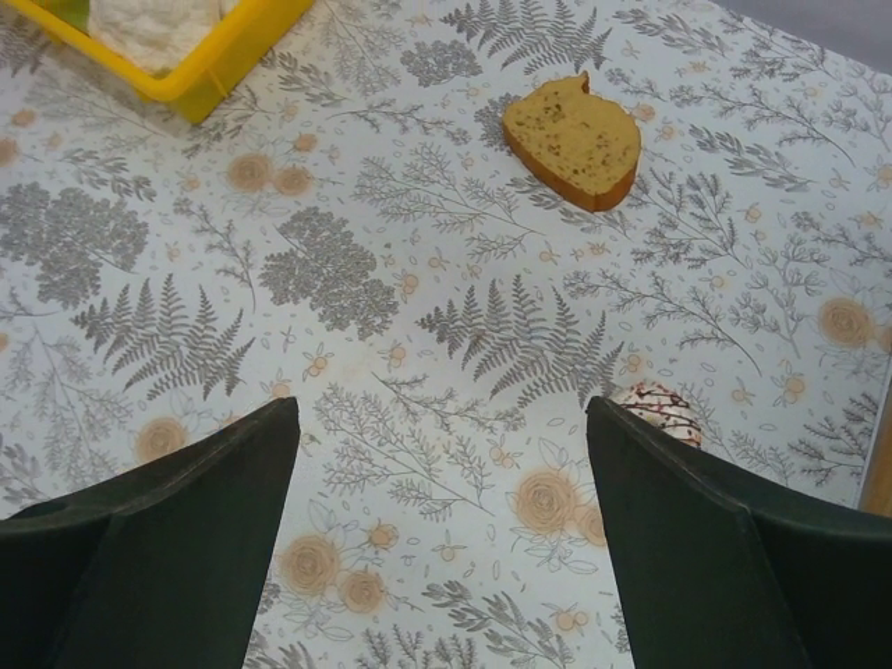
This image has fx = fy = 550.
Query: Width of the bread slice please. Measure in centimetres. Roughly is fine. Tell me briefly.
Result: Approximately 11 cm.
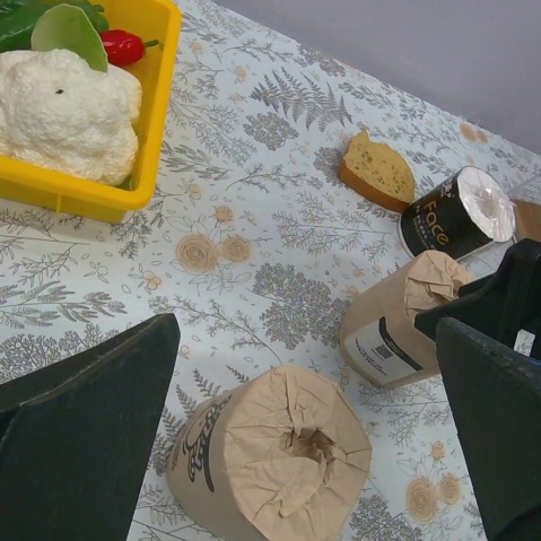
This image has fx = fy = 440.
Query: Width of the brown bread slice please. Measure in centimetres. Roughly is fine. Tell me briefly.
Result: Approximately 11 cm.
